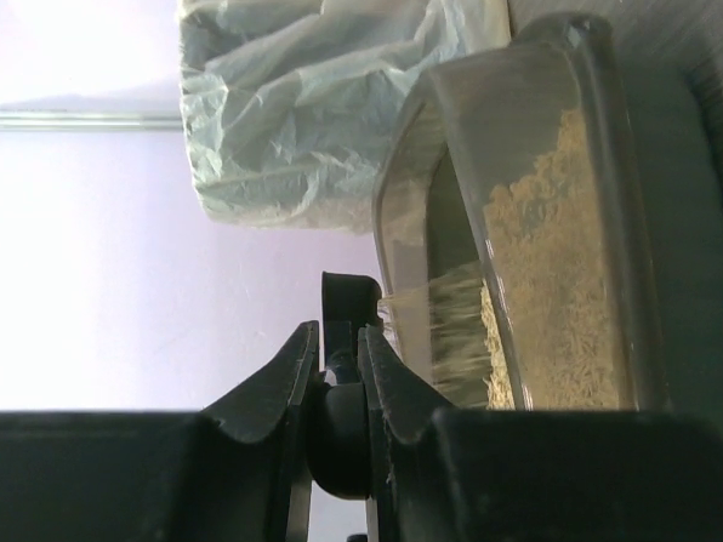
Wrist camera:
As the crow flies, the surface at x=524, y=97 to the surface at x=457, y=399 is 10.0 inches.
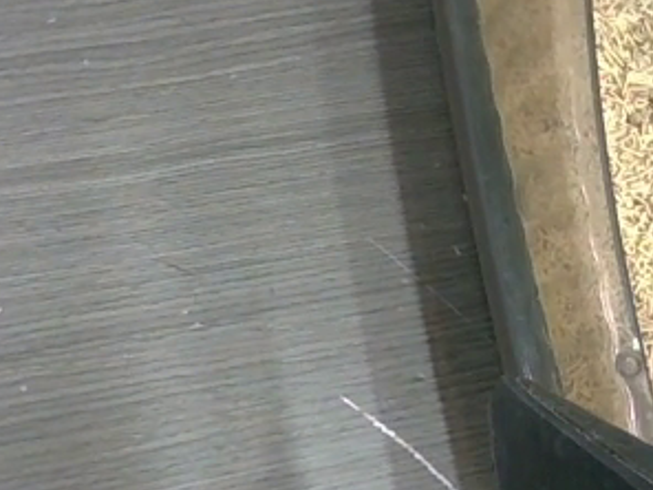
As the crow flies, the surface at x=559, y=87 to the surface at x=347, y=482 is 6.0 inches.
